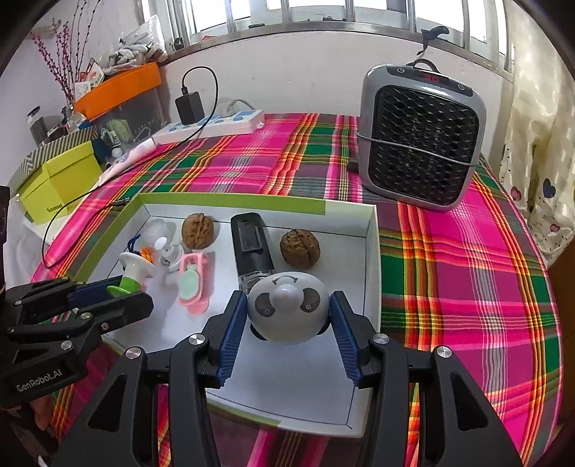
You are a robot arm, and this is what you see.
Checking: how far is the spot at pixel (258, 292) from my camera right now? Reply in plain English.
The camera is 115 millimeters from the spot at pixel (258, 292).
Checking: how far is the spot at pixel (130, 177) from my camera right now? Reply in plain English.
The camera is 315 millimeters from the spot at pixel (130, 177).
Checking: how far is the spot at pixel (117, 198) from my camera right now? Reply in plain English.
The camera is 275 millimeters from the spot at pixel (117, 198).
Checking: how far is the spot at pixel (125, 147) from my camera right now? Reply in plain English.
The camera is 430 millimeters from the spot at pixel (125, 147).
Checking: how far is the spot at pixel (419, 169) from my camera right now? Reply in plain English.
The camera is 161 millimeters from the spot at pixel (419, 169).
